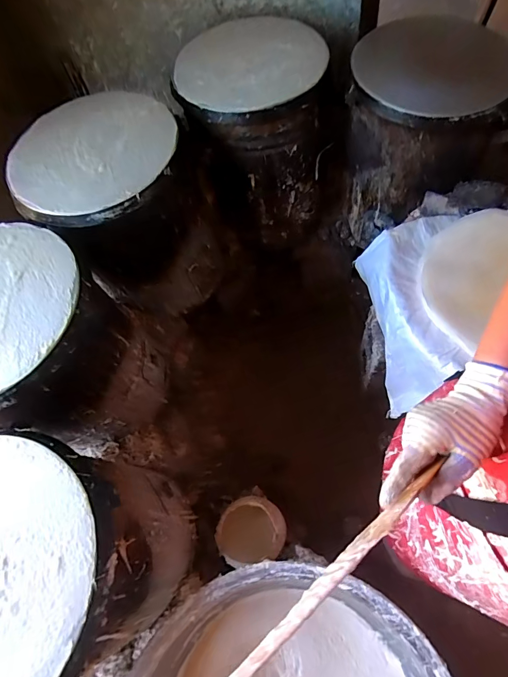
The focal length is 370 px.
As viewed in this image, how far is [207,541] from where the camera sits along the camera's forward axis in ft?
3.702

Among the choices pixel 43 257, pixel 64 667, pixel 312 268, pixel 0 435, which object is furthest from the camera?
pixel 312 268

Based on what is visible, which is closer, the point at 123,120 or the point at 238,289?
the point at 123,120

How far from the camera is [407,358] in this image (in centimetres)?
83.2

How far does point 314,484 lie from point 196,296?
0.758m

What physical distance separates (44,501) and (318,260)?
3.775ft

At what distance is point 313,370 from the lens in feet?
5.230

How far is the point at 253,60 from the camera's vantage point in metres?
0.922

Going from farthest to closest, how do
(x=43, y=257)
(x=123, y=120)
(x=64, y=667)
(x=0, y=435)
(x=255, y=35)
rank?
(x=255, y=35)
(x=123, y=120)
(x=43, y=257)
(x=0, y=435)
(x=64, y=667)

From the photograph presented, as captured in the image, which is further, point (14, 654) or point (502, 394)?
point (14, 654)

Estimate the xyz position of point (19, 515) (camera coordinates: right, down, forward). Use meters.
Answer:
(-0.322, 0.248, 0.553)

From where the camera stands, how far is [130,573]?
0.620 m

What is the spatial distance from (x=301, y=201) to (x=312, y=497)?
959 millimetres

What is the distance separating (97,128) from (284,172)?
1.469ft

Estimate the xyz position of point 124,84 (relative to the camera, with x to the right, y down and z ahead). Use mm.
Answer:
(-431, -865, 1324)

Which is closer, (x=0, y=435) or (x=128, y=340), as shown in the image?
(x=0, y=435)

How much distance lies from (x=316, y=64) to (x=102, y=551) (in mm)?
1086

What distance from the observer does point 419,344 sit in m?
0.784

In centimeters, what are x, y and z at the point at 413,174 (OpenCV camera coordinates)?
(42.5, -43.4, 94.4)

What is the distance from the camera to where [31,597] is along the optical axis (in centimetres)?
50.9

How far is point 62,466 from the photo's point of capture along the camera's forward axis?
1.880ft

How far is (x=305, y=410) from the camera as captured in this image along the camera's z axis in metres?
1.586

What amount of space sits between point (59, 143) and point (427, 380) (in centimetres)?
96.4
